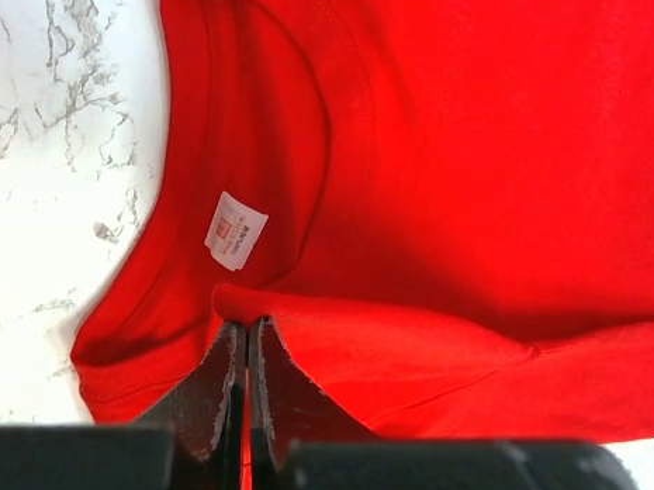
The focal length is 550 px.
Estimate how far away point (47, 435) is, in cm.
3.4
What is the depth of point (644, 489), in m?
0.493
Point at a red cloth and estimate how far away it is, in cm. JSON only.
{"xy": [450, 107], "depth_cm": 25.1}
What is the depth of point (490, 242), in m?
0.297
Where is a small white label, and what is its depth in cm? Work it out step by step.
Location: (235, 230)
Opposite edges: (211, 222), (254, 244)
Size in the image = √((254 − 211)² + (244 − 222)²) = 48 px
Physical size ≈ 2.1 cm
Distance from the camera = focal length × physical size ÷ size in the image = 550 × 2.1 ÷ 48 = 24.1 cm
